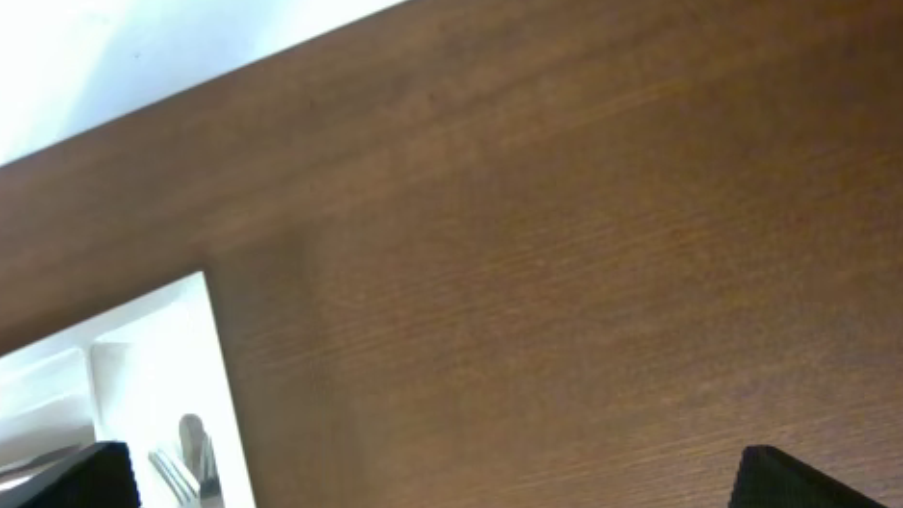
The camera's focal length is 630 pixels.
<question>How far should the end effector advance along its axis to be level with the fork at (174, 476)?
1) 23.6 centimeters
2) 48.8 centimeters</question>
<answer>1)</answer>
<question>What vertical jog, in the end effector's frame, puts the fingertips in line with the fork at (174, 476)?
1) down 23.6 centimeters
2) up 23.6 centimeters</question>
<answer>1)</answer>
<question>Lateral offset, tool tip to the fork at (174, 476)?
1) right 16.8 centimeters
2) left 16.8 centimeters</question>
<answer>2)</answer>
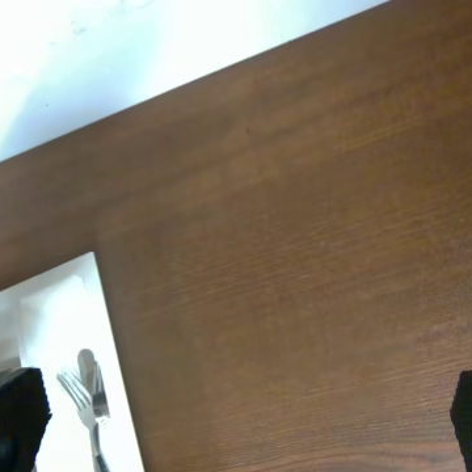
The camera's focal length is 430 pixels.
<question>How far should the end effector advance along its axis to be level with the fork at (72, 386)?
1) 8.9 centimeters
2) 23.9 centimeters
3) 5.4 centimeters
4) 14.6 centimeters</question>
<answer>2)</answer>
<question>Lateral offset, tool tip to the fork at (72, 386)?
1) right 16.9 centimeters
2) left 16.9 centimeters</question>
<answer>2)</answer>
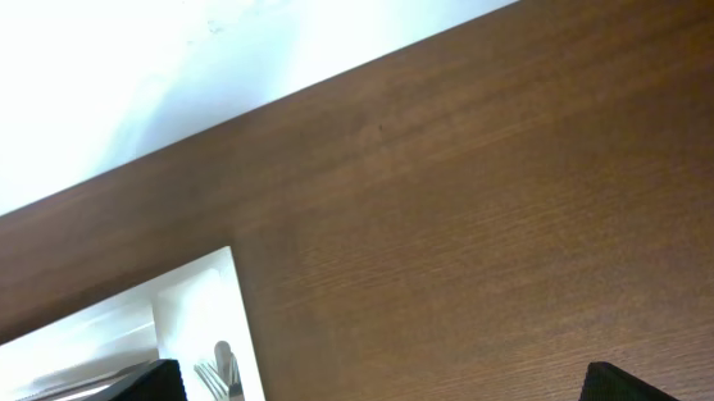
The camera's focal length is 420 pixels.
<question>How far should the end effector advance along its axis to be level with the fork?
1) 49.5 centimeters
2) 22.9 centimeters</question>
<answer>2)</answer>
<question>Lateral offset, tool tip to the fork?
1) right 15.5 centimeters
2) left 15.5 centimeters</question>
<answer>2)</answer>
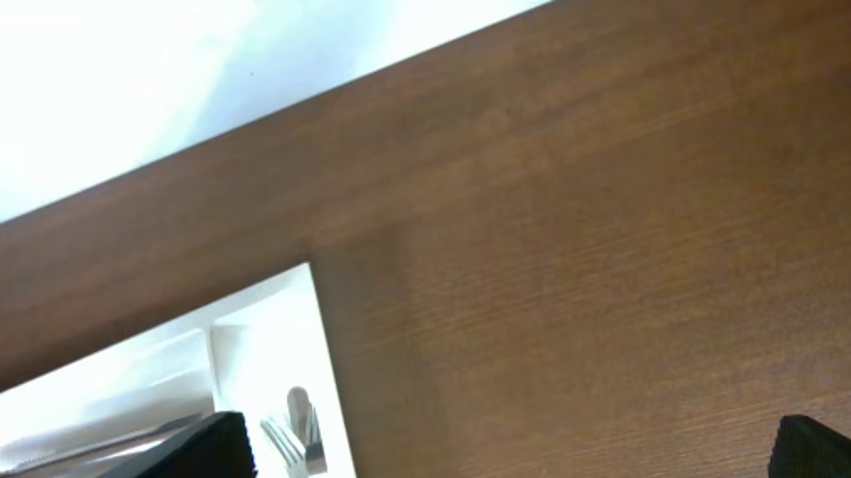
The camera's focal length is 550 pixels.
<question>How far should the end effector advance along its axis to be level with the fork at (281, 436)?
1) 6.7 centimeters
2) 44.8 centimeters
3) 23.8 centimeters
4) 12.6 centimeters</question>
<answer>3)</answer>
<question>Lateral offset, tool tip to the fork at (281, 436)?
1) left 17.1 centimeters
2) right 17.1 centimeters</question>
<answer>1)</answer>
